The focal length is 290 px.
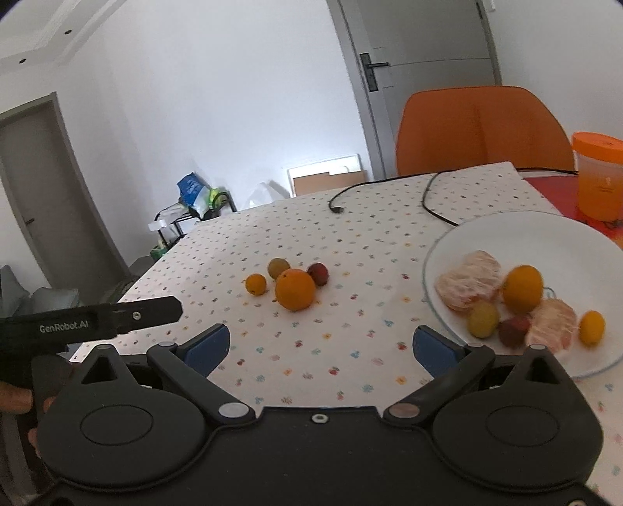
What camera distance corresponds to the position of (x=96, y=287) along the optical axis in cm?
203.9

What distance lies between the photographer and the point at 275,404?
19.2cm

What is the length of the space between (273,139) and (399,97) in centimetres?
79.0

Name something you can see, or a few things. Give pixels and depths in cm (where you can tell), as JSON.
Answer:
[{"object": "see-through orange plastic jar", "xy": [600, 183]}, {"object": "smooth orange chair", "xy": [479, 129], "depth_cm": 59.2}]

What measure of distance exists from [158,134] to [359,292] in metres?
2.126

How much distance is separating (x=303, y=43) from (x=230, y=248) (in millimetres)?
1458

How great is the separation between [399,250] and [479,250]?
0.093 metres

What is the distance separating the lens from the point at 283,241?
421 millimetres

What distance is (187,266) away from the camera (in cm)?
44.8

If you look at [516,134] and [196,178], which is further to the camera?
[196,178]

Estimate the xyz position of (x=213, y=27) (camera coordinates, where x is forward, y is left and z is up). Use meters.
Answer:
(1.284, 0.665, 1.428)

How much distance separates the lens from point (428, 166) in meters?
0.605

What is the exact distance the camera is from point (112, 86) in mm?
1546

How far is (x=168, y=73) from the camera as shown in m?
1.484

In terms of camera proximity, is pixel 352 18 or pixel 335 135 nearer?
pixel 352 18

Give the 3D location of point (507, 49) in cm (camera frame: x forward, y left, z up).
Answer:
(93.8, -93.4, 104.0)

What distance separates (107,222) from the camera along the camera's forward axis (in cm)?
229.0

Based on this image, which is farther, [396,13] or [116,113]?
[116,113]
